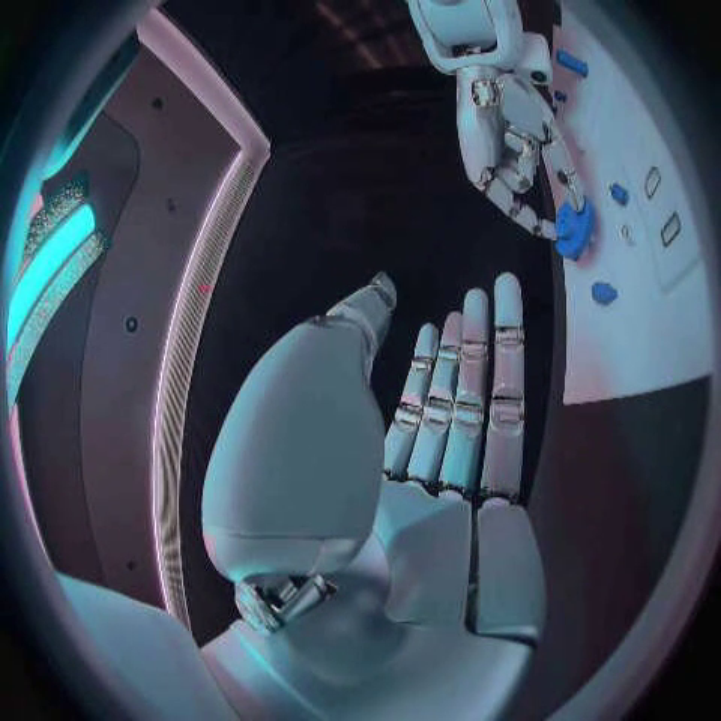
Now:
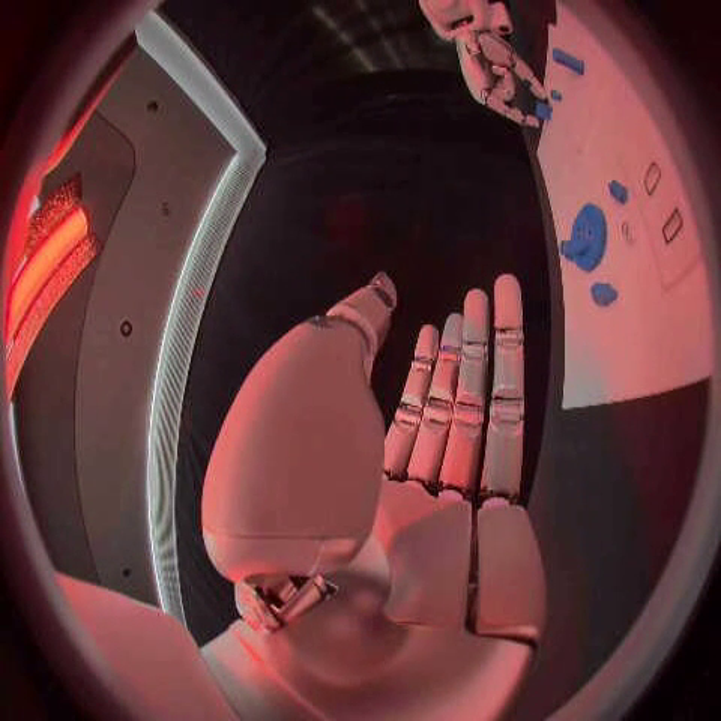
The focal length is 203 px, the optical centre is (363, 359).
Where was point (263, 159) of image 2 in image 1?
[267, 157]
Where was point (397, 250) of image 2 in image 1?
[400, 248]
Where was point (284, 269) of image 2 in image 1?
[288, 267]
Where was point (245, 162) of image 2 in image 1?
[249, 159]
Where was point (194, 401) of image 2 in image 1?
[199, 398]
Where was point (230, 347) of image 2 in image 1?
[235, 344]
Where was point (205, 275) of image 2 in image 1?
[209, 273]
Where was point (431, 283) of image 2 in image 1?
[434, 281]
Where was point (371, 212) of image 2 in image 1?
[375, 210]
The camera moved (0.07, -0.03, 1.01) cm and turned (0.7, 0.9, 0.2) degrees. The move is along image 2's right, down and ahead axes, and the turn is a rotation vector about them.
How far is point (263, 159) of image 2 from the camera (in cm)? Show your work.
In image 1: (267, 157)
Lens distortion: too large to triangulate
Depth by eye ~ 134.1 cm
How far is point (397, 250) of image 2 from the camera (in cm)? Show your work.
In image 1: (400, 248)
Lens distortion: too large to triangulate
Depth by eye ~ 71.3 cm
